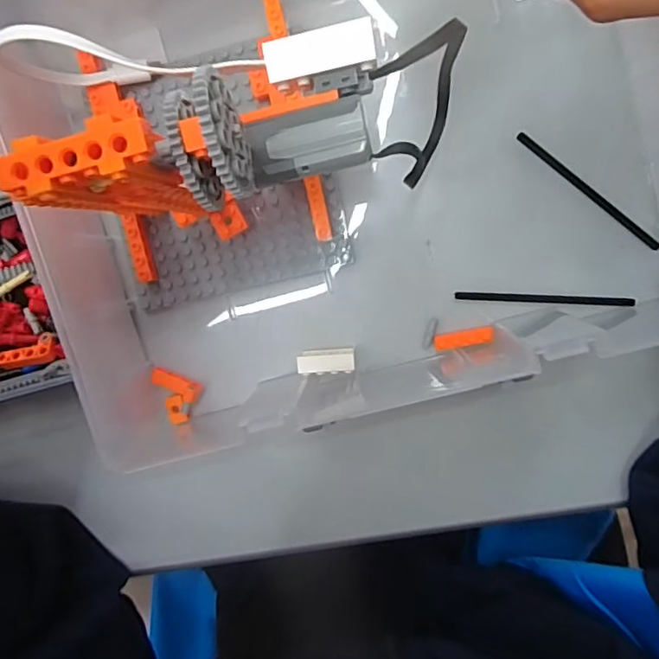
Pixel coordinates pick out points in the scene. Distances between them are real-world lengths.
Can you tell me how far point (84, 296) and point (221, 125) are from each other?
0.15 meters

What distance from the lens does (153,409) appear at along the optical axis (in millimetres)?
313

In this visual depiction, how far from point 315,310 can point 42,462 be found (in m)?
0.19

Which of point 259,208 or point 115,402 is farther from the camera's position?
point 259,208

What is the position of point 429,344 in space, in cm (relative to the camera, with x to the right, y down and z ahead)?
(5.6, 0.9, 30.6)

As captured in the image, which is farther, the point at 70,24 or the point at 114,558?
the point at 114,558

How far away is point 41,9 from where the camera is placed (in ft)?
0.94

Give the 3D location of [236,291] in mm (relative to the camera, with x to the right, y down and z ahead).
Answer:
(-53, -21, 307)

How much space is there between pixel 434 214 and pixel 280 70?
13.1cm

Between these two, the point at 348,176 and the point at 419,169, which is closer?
the point at 419,169

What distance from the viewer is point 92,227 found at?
29.8cm

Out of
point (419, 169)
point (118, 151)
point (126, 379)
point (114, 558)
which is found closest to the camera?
point (118, 151)

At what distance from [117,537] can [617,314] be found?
12.88 inches

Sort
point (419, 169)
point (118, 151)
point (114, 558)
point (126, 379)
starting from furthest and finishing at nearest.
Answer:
point (114, 558), point (126, 379), point (419, 169), point (118, 151)

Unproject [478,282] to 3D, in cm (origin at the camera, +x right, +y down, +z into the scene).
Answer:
(8.4, -2.7, 30.8)

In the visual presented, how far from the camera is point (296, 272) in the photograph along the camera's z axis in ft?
0.99

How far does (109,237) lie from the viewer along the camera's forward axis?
31.1 cm

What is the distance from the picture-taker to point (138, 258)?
29.7 cm

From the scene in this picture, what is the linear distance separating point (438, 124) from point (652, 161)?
0.12 m

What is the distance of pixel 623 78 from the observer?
27.5 cm

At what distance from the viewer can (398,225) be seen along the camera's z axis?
0.30 meters

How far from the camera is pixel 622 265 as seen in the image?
0.30 meters

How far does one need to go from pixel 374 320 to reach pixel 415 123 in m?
0.11
